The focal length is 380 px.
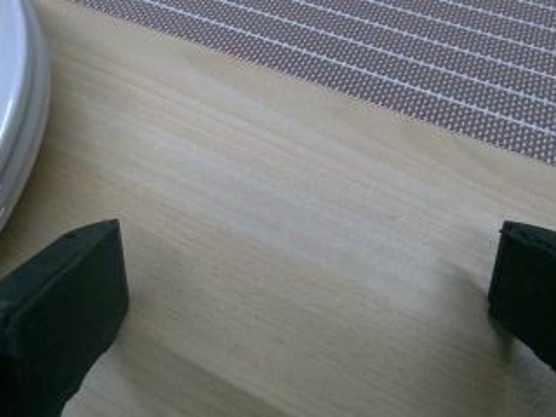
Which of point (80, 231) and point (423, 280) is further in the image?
point (423, 280)

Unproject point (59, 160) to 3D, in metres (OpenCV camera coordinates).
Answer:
(-0.068, -0.015, 0.116)

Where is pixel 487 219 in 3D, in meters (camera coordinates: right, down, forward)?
(0.059, 0.003, 0.108)

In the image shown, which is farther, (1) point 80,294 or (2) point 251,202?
(2) point 251,202

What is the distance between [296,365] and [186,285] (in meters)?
0.03

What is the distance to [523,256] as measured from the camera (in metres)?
0.07

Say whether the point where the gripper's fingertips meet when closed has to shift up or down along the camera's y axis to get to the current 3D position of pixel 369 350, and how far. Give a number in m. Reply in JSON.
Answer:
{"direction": "down", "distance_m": 0.028}

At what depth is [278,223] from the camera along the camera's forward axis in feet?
0.35

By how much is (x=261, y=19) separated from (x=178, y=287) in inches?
4.19

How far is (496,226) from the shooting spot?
10.7cm

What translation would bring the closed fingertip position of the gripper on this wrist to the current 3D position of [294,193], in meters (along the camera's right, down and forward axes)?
(-0.002, -0.011, -0.001)

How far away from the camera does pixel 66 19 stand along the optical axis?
0.478ft

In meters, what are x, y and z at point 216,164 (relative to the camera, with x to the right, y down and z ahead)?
(-0.019, -0.014, 0.116)

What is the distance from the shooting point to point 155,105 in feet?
0.41

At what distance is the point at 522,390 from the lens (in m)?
0.09

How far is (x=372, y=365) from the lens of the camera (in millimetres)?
90

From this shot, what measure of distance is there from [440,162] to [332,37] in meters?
0.06

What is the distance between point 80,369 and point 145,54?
0.366 feet

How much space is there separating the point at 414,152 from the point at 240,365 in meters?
0.08

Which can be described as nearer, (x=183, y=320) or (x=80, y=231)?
(x=80, y=231)

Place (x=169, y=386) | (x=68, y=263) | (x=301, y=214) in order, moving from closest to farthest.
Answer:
1. (x=68, y=263)
2. (x=169, y=386)
3. (x=301, y=214)

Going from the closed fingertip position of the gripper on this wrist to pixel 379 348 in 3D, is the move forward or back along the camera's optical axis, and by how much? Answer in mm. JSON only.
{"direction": "back", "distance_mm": 20}

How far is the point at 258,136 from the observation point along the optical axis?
12.1cm

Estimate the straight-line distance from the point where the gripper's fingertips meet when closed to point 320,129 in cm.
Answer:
3.4

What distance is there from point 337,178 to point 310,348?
49 mm

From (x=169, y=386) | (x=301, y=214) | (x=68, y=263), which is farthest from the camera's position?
(x=301, y=214)

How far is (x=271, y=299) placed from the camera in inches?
3.83
